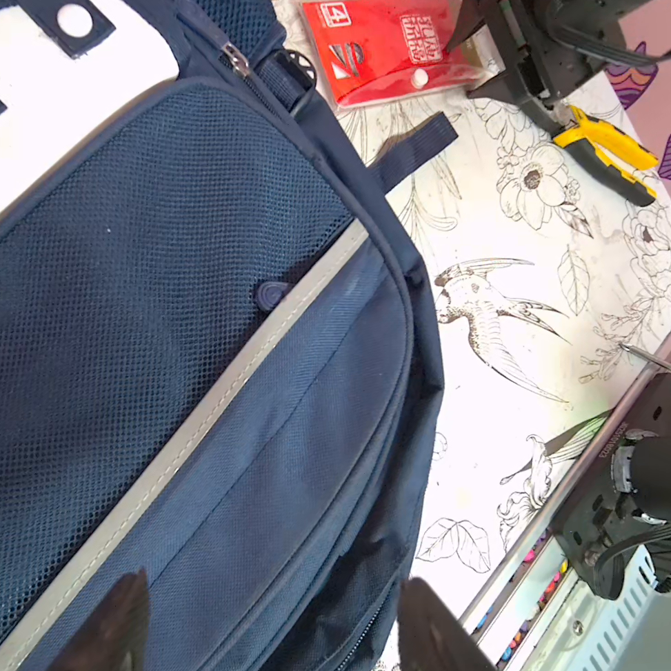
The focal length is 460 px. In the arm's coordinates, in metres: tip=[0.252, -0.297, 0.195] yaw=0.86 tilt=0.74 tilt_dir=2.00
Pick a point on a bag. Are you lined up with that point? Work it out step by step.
Bag: at (42, 341)
Going straight down, the gripper lands at: (186, 531)
Offset right in the picture: about -0.053 m
Offset up in the picture: about 0.065 m
Picture right, in the arm's axes = (cos(yaw), sin(yaw)) = (cos(0.86), sin(0.86)) = (0.652, 0.758)
Picture up, in the arm's axes = (-sin(yaw), cos(yaw)) = (-0.758, 0.652)
Move = offset right * picture right + offset up * picture up = -0.053 * (0.652, 0.758) + 0.065 * (-0.758, 0.652) = (-0.084, 0.002) m
New position = tip + move = (0.252, -0.297) + (-0.084, 0.002) = (0.168, -0.295) m
Length of the move = sqrt((-0.084)^2 + 0.002^2) = 0.084 m
Lined up (within 0.02 m)? 0.084 >= 0.02, so no
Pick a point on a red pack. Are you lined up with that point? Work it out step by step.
Red pack: at (382, 36)
Going straight down, the gripper lands at: (186, 531)
Offset right in the picture: about 0.161 m
Offset up in the picture: about 0.320 m
Picture right, in the arm's axes = (cos(yaw), sin(yaw)) = (cos(0.86), sin(0.86)) = (0.652, 0.758)
Picture up, in the arm's axes = (-sin(yaw), cos(yaw)) = (-0.758, 0.652)
Move = offset right * picture right + offset up * picture up = 0.161 * (0.652, 0.758) + 0.320 * (-0.758, 0.652) = (-0.138, 0.331) m
New position = tip + move = (0.252, -0.297) + (-0.138, 0.331) = (0.114, 0.034) m
Length of the move = sqrt((-0.138)^2 + 0.331^2) = 0.359 m
Lined up (within 0.02 m)? 0.359 >= 0.02, so no
